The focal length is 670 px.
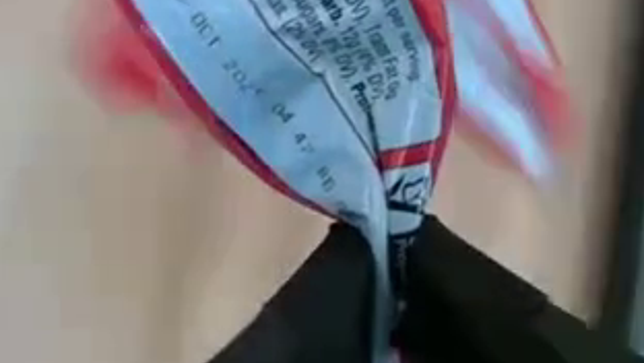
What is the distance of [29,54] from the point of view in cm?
24.1

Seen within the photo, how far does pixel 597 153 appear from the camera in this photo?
31.8cm

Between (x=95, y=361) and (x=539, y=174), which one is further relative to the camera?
(x=539, y=174)

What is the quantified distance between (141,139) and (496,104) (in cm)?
15.5

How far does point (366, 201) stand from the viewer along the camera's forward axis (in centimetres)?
9.7

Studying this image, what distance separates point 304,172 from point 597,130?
25.7 centimetres

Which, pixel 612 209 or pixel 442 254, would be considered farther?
pixel 612 209

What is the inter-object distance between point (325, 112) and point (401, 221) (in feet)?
0.07

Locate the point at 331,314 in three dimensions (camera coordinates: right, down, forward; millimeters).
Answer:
(1, 14, 72)

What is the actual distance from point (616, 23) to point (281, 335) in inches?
12.20

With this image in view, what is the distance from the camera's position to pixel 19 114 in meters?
0.24

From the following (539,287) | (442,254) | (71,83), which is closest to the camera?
(442,254)

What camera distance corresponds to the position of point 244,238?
26.5cm

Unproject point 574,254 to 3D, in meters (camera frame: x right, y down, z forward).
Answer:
(0.117, 0.034, 0.313)

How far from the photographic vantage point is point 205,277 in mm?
260

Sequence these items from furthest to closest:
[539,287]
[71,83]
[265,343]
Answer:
1. [539,287]
2. [71,83]
3. [265,343]

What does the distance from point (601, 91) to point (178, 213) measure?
20.7 cm

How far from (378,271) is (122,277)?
175mm

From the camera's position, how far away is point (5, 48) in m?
0.24

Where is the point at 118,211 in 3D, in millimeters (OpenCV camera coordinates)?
(-76, 11, 250)

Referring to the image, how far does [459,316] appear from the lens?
0.07 m

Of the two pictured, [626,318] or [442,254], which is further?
[626,318]

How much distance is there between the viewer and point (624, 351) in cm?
6.7
